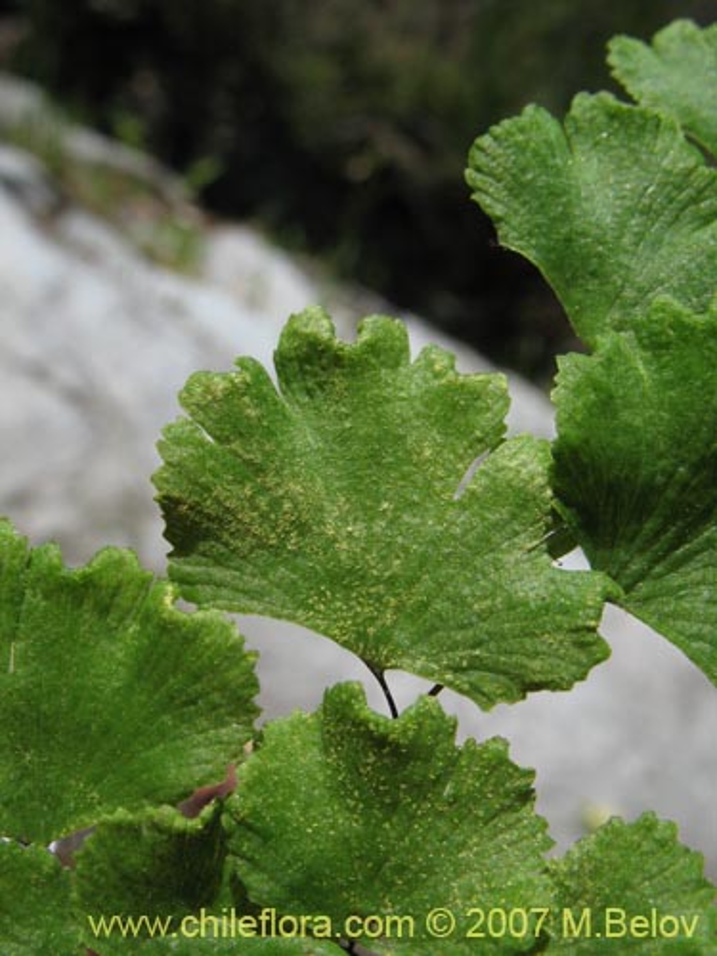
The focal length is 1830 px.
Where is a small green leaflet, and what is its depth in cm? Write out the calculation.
Pixel: (377, 513)
Opposite edges: (182, 394), (603, 651)
Apparent size = √((603 - 182)² + (651 - 394)²) = 493 px
True size ≈ 1.5 cm
Depth = focal length · true size / apparent size = 1830 · 1.5 / 493 = 5.6 cm
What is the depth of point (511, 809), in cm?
5.3
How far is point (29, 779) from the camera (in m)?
0.05
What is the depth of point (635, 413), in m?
0.06
